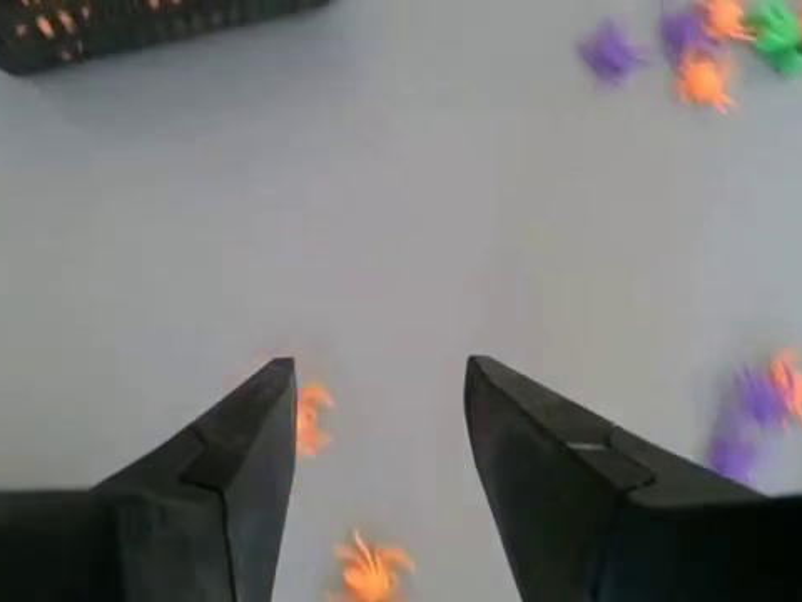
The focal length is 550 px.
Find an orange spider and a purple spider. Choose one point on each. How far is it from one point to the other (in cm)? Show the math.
Orange spider: pixel (702, 74), depth ≈ 25.1 cm
Purple spider: pixel (614, 57), depth ≈ 24.6 cm
Gap in the image plane ≈ 4.5 cm
Depth gap = 25.1 − 24.6 = 0.5 cm
Total distance = √(gap in the image plane² + depth gap²) = √(4.5² + 0.5²) = 4.5 cm
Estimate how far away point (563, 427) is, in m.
0.075
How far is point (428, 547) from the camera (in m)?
0.210
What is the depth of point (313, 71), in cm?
22.5
